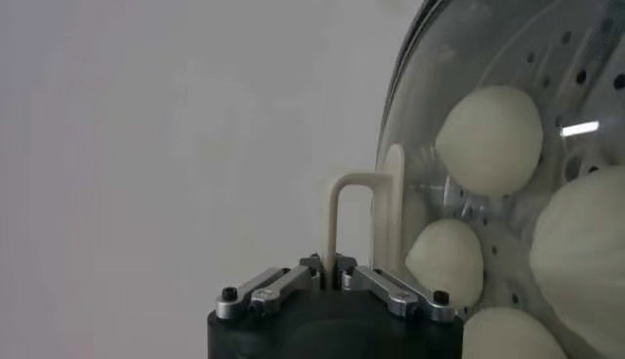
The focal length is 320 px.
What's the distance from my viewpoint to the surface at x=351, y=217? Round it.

51 centimeters

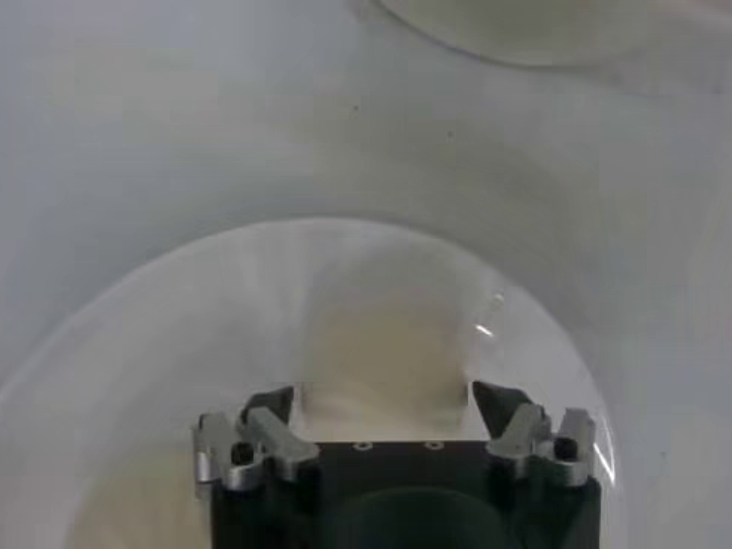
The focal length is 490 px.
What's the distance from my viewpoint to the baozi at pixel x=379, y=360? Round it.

24 centimeters

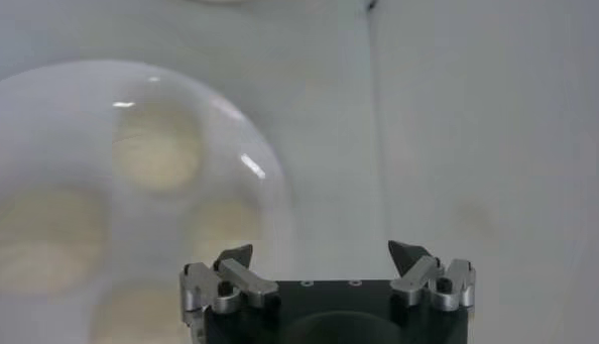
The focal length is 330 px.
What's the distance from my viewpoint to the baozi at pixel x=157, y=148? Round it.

33 centimeters

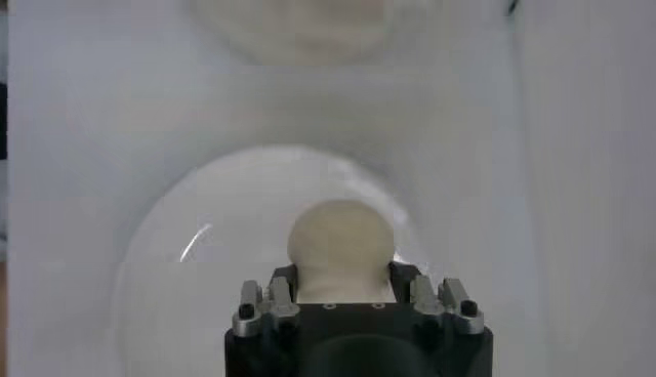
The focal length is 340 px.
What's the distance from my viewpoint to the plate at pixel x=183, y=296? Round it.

32 centimeters

